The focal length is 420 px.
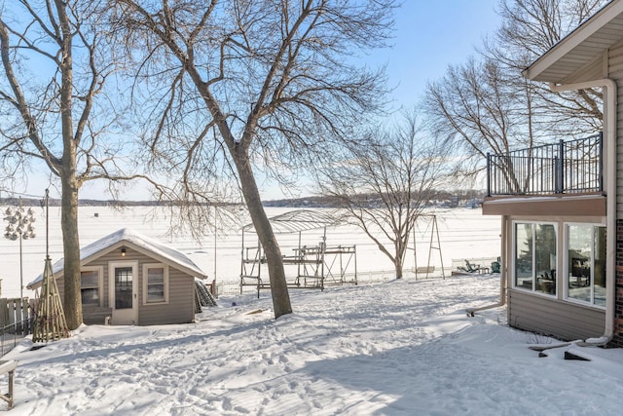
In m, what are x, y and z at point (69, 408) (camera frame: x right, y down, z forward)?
(-3.03, 2.51, 5.32)

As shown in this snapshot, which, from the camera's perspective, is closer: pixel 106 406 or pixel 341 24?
pixel 106 406

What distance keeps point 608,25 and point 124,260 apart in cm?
1387

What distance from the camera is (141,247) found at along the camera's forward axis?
542 inches

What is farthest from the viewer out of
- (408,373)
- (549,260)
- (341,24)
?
(341,24)

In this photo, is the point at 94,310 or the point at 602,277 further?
the point at 94,310

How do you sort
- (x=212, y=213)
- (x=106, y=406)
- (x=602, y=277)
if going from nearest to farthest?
1. (x=106, y=406)
2. (x=602, y=277)
3. (x=212, y=213)

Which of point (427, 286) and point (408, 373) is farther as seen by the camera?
point (427, 286)

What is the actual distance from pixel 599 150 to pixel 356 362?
6.03m

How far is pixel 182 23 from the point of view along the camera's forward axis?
10008mm

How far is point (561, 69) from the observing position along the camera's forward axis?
8.69 m

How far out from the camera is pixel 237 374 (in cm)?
650

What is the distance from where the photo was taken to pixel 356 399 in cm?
536

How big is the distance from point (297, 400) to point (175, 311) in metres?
10.2

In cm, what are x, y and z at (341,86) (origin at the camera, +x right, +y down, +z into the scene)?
(80, -326, 1138)

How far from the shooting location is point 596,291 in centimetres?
796

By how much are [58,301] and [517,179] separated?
11838 millimetres

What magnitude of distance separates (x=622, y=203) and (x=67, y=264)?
11.7 m

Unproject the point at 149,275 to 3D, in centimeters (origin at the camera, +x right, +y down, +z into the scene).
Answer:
(-545, 226, 1426)

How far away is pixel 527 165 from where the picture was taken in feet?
35.5

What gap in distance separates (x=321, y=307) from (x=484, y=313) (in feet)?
16.9

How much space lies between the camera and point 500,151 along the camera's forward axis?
69.5ft

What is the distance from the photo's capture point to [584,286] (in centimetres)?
829
